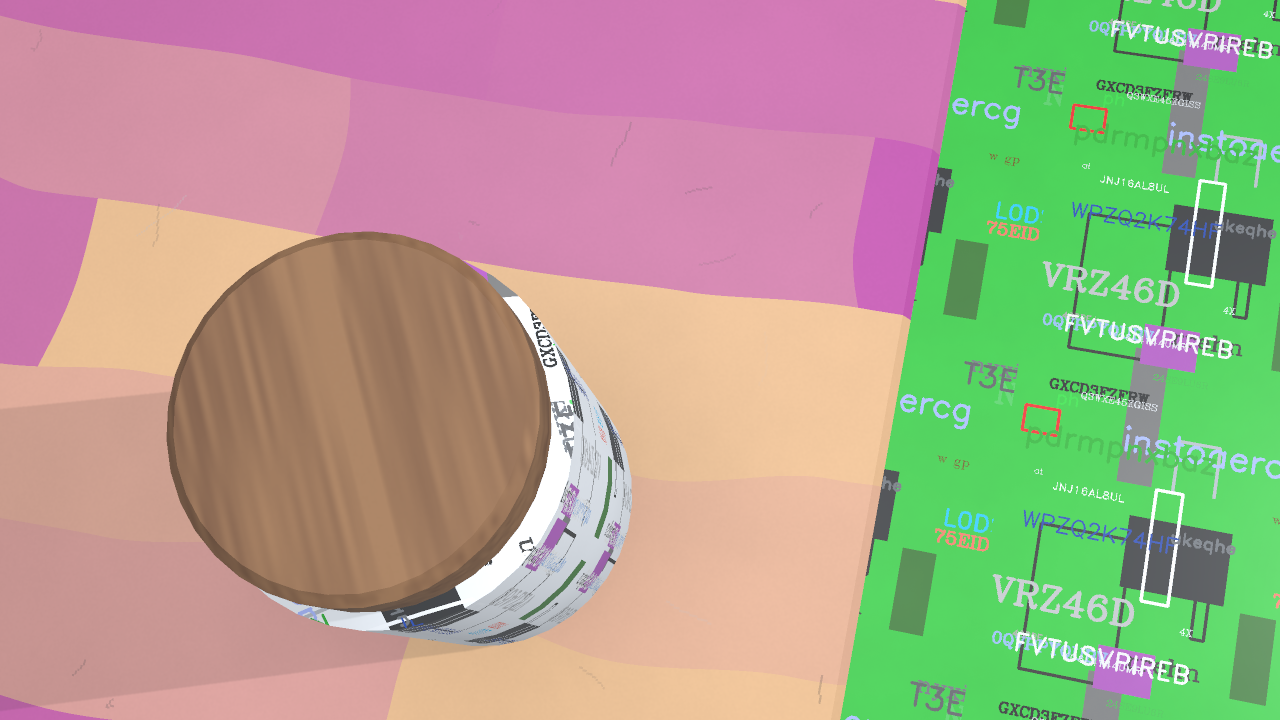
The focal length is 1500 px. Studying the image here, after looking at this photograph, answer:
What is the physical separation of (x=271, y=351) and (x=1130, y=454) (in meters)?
1.117

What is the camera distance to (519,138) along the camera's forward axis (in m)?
0.360

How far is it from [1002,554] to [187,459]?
3.557 ft

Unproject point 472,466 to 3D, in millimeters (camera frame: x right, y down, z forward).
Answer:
(-26, 16, 231)

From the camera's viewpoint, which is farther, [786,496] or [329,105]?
[329,105]

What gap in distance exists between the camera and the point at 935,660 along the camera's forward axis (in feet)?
4.042

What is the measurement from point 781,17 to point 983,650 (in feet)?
3.149

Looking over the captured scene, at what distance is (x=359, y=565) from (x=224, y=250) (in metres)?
0.156

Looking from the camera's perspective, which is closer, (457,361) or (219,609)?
(457,361)

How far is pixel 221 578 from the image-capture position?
345mm

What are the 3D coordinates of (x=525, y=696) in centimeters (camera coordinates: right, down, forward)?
(-2.5, 7.4, 33.1)

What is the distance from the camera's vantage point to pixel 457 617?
25.3 centimetres

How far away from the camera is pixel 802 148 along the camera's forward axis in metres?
0.352

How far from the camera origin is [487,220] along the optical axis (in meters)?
0.356

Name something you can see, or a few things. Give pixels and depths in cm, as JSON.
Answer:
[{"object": "jar", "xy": [396, 446], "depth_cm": 23.3}]

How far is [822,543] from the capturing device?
0.331 metres

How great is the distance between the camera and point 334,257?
24.1 centimetres

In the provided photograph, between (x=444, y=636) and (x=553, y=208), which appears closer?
(x=444, y=636)
